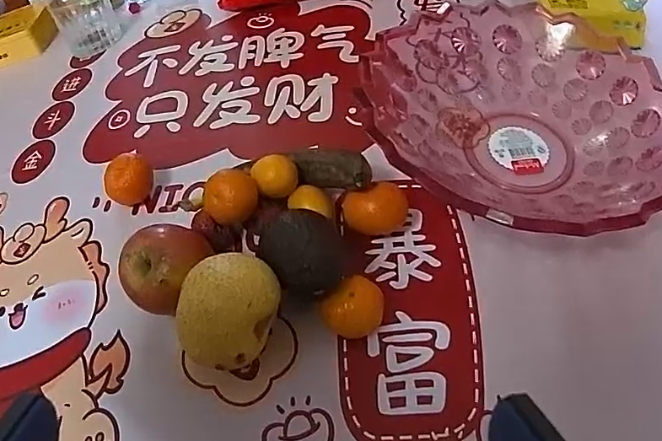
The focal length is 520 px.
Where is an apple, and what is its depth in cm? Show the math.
Pixel: (156, 258)
Edge pixels: (134, 302), (183, 226)
Apparent size = √((183 − 134)² + (302 − 226)²) = 90 px
True size ≈ 6.1 cm
Distance = focal length × true size / apparent size = 520 × 6.1 / 90 = 35.2 cm
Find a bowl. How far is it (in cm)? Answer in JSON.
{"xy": [531, 132], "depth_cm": 40.2}
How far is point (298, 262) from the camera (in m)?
0.310
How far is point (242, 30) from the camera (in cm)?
58.3
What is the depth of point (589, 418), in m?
0.267
